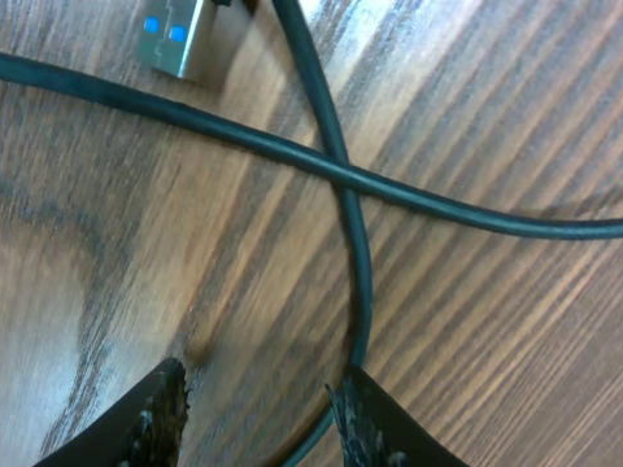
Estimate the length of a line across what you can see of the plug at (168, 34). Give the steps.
True size: about 1.2 cm
Edge pixels: (142, 31), (209, 41)
Size in pixels = sqrt((209 - 142)^2 + (41 - 31)^2) = 68 px
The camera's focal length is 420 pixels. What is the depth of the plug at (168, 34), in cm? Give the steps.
Distance = focal length * true size / size in pixels = 420 * 1.2 / 68 = 7.4 cm
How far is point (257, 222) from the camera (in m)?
0.095
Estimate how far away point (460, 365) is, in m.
0.120
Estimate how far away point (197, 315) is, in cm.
10.3
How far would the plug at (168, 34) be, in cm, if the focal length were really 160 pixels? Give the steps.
Distance = focal length * true size / size in pixels = 160 * 1.2 / 68 = 2.8 cm
